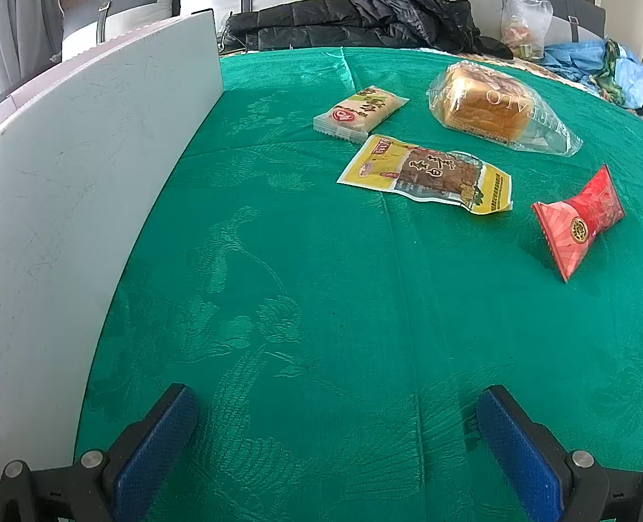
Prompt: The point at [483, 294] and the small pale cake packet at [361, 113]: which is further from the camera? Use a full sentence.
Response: Of the pair the point at [483, 294] and the small pale cake packet at [361, 113], the one farther out is the small pale cake packet at [361, 113].

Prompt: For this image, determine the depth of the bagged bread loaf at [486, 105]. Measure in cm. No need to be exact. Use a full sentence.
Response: The distance from the camera to the bagged bread loaf at [486, 105] is 21 cm.

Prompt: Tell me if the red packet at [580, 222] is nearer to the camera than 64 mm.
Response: No

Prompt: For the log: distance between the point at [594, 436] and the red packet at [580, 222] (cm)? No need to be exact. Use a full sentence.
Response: Measured point to point, the point at [594, 436] and the red packet at [580, 222] are 11 cm apart.

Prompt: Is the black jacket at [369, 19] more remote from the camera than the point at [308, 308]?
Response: Yes

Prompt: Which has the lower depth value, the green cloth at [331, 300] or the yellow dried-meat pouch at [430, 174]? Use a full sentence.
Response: When the green cloth at [331, 300] and the yellow dried-meat pouch at [430, 174] are compared by distance to the camera, the closer is the green cloth.

